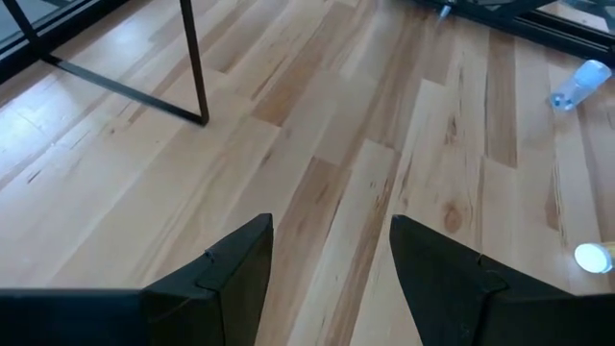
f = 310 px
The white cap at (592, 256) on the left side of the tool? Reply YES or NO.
NO.
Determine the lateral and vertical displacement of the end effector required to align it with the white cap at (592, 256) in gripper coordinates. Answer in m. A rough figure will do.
It's 0.27 metres to the right and 0.12 metres down in the gripper's frame.
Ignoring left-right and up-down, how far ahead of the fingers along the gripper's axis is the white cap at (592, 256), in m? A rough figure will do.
The white cap at (592, 256): 0.16 metres.
